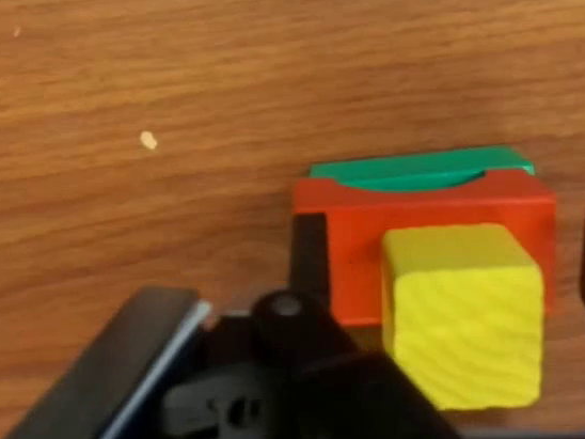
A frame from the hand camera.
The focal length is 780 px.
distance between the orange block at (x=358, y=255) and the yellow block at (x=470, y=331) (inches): 1.3
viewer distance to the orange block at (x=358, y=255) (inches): 6.9
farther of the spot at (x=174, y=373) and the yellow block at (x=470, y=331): yellow block at (x=470, y=331)
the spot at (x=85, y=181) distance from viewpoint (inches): 9.4
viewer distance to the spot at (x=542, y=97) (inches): 8.9
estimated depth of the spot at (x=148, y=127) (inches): 9.1
